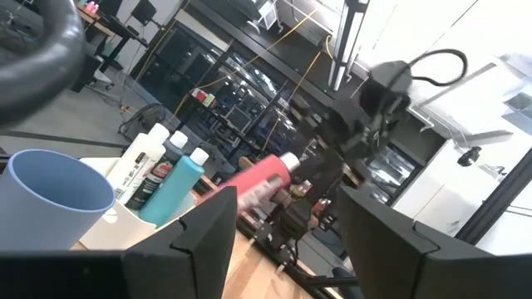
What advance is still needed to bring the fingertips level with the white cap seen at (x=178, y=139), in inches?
14.6 inches
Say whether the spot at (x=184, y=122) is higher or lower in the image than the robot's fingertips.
Higher
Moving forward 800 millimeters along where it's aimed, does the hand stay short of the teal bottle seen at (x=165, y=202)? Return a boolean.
False
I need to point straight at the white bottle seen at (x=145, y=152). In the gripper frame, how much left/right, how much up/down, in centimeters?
Left by 20.1 centimeters / down by 8.6 centimeters
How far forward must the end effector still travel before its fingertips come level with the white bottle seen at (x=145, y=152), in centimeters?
29.3 centimeters
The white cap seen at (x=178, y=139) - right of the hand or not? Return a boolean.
False
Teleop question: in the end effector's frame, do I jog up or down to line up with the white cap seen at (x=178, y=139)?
Down
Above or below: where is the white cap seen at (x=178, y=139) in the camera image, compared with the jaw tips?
Above
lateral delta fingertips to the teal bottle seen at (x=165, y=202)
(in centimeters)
Left by 19.4 centimeters
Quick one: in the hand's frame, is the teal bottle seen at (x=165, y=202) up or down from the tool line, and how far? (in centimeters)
Down by 19.2 centimeters
